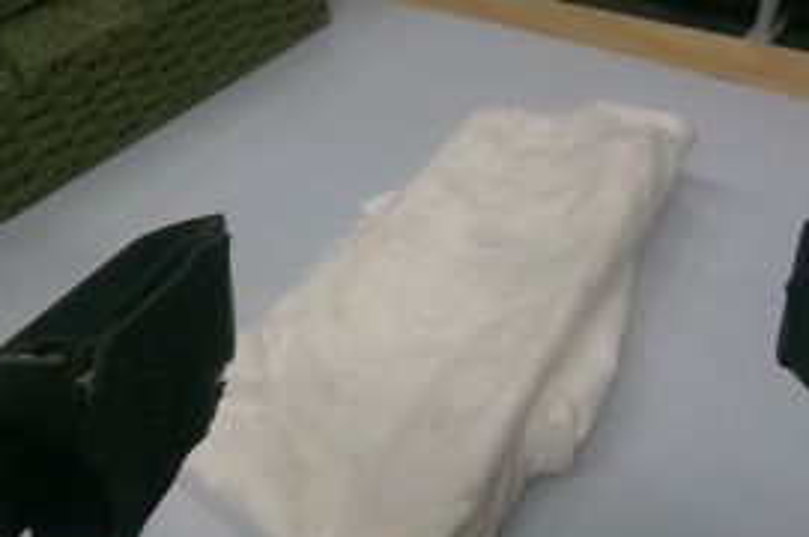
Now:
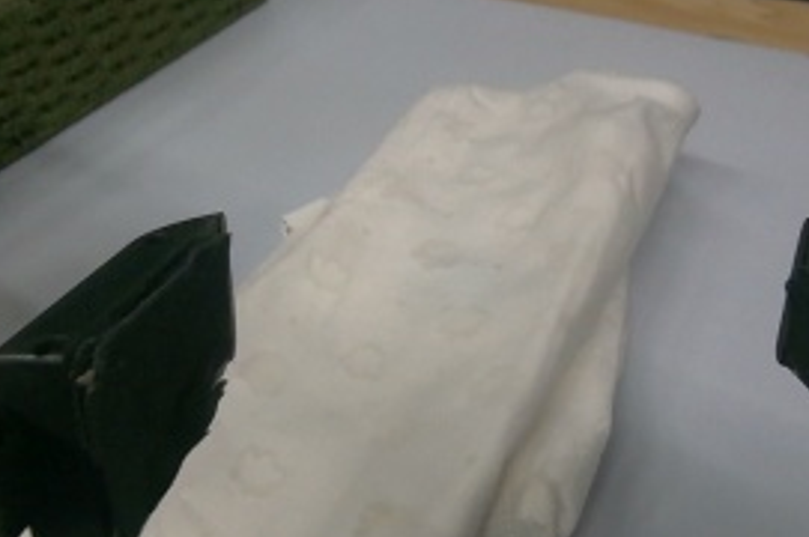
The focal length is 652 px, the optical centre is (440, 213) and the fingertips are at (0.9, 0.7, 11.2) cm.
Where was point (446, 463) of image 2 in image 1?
[494, 382]
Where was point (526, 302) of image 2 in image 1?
[556, 273]
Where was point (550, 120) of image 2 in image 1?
[576, 139]
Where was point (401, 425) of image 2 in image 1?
[459, 358]
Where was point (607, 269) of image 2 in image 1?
[619, 253]
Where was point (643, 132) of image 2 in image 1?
[651, 152]
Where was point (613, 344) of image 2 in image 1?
[621, 310]
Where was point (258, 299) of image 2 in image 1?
[344, 266]
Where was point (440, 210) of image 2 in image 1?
[487, 204]
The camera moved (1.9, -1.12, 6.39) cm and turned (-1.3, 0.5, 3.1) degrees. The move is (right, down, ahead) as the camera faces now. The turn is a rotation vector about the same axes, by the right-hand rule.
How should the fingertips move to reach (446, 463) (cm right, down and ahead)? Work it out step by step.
Same point in image 1: (494, 382)
Lens distortion: small
With the camera's turn undone = (494, 382) rotated by (1.3, -0.5, -3.1) degrees = (497, 363)
Parallax in y = 363 - 463 = -100 px
Pixels from centre = 363 - 213 = 150 px
Depth = (focal length * move down - pixels from centre * move ahead) / parallax = (652 * (-1.12) - 150 * 6.39) / (-100) = (-730.24 - 958.5) / (-100) = -1688.74 / (-100) = 16.9 cm
Right of the camera = (x - centre x) * depth / focal length = (446 - 440) * 16.9 / 652 = 0.2 cm
Down from the camera = (y - centre y) * depth / focal length = (463 - 213) * 16.9 / 652 = 6.5 cm
Offset = (right, down, depth) - fingertips = (0.2, 6.5, 16.9) - (0.9, 0.7, 11.2) = (-0.7, 5.8, 5.7) cm
Between the fingers? no
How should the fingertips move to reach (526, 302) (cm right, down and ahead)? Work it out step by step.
Same point in image 1: (556, 273)
Lens distortion: small
With the camera's turn undone = (556, 273) rotated by (1.3, -0.5, -3.1) degrees = (553, 252)
Parallax in y = 252 - 302 = -50 px
Pixels from centre = 252 - 213 = 39 px
Depth = (focal length * move down - pixels from centre * move ahead) / parallax = (652 * (-1.12) - 39 * 6.39) / (-50) = (-730.24 - 249.21) / (-50) = -979.45 / (-50) = 19.6 cm
Right of the camera = (x - centre x) * depth / focal length = (526 - 440) * 19.6 / 652 = 2.6 cm
Down from the camera = (y - centre y) * depth / focal length = (302 - 213) * 19.6 / 652 = 2.7 cm
Offset = (right, down, depth) - fingertips = (2.6, 2.7, 19.6) - (0.9, 0.7, 11.2) = (1.7, 2.0, 8.4) cm
Between the fingers? no
